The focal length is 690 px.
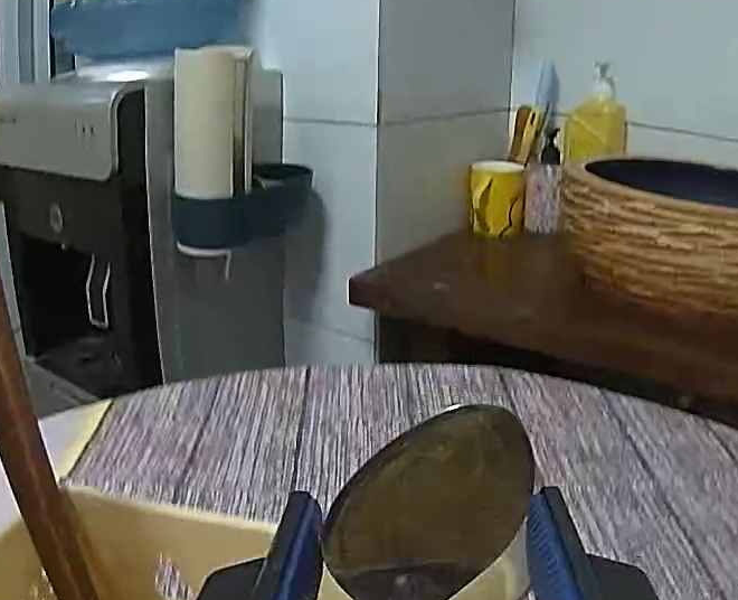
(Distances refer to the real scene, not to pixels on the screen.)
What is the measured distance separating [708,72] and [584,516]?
0.83 m

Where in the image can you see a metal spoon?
[435,494]

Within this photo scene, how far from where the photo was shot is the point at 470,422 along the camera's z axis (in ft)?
0.42

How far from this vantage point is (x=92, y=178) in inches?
29.28

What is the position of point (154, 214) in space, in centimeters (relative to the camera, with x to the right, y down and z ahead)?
(-25.2, -10.1, 77.9)

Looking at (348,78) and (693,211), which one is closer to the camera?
(693,211)

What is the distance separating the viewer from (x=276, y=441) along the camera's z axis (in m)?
0.50

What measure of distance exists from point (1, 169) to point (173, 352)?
1.236 feet

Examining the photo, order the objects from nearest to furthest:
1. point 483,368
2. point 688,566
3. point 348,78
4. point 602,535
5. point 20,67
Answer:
point 688,566, point 602,535, point 483,368, point 348,78, point 20,67

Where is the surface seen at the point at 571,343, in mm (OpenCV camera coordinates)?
(213, 44, 702)

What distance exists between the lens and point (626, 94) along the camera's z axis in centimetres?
102.8

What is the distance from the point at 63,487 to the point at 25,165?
2.527ft

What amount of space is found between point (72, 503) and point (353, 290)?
68.6 cm

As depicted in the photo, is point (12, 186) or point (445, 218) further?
point (445, 218)

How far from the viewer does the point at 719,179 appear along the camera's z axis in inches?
34.55

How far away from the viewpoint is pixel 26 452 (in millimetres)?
175

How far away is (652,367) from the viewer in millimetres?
657

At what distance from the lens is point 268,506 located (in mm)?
422
